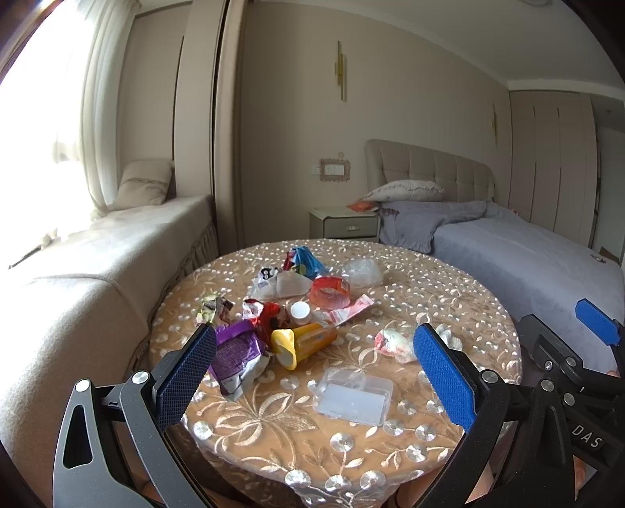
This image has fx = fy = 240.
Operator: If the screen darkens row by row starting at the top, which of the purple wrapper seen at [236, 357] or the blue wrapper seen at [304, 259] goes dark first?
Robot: the blue wrapper
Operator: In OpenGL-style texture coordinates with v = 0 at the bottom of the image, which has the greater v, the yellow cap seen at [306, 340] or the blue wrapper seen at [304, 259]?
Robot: the blue wrapper
